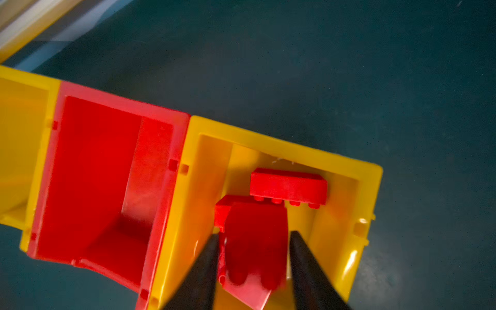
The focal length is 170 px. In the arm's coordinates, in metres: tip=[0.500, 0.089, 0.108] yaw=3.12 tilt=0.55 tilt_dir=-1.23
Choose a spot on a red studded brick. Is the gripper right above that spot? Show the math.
Red studded brick: at (255, 241)
Where the gripper would land: (245, 244)
Gap right in the picture ≈ 0.006 m
Gap up in the picture ≈ 0.004 m
Picture right, in the arm's axes = (cos(yaw), sin(yaw)) = (cos(3.12), sin(3.12)) = (-1.000, 0.022)
Picture up, in the arm's axes = (-sin(yaw), cos(yaw)) = (-0.022, -1.000)
Move = gap right * picture right + gap up * picture up = 0.006 * (-1.000, 0.022) + 0.004 * (-0.022, -1.000) = (-0.006, -0.004) m
New position = tip + move = (0.500, 0.089) + (-0.006, -0.004) = (0.494, 0.085) m
Length of the move = sqrt((-0.006)^2 + (-0.004)^2) = 0.007 m
Lined up (within 0.02 m)? 0.007 < 0.02, so yes
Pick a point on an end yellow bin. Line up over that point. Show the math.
End yellow bin: at (268, 150)
Where the gripper would land: (245, 244)
Gap right in the picture ≈ 0.011 m
Gap up in the picture ≈ 0.048 m
Picture right, in the arm's axes = (cos(yaw), sin(yaw)) = (cos(3.12), sin(3.12)) = (-1.000, 0.022)
Picture up, in the arm's axes = (-sin(yaw), cos(yaw)) = (-0.022, -1.000)
Move = gap right * picture right + gap up * picture up = 0.011 * (-1.000, 0.022) + 0.048 * (-0.022, -1.000) = (-0.012, -0.048) m
New position = tip + move = (0.500, 0.089) + (-0.012, -0.048) = (0.488, 0.041) m
Length of the move = sqrt((-0.012)^2 + (-0.048)^2) = 0.049 m
Lined up already (within 0.02 m)? 0.049 >= 0.02, so no
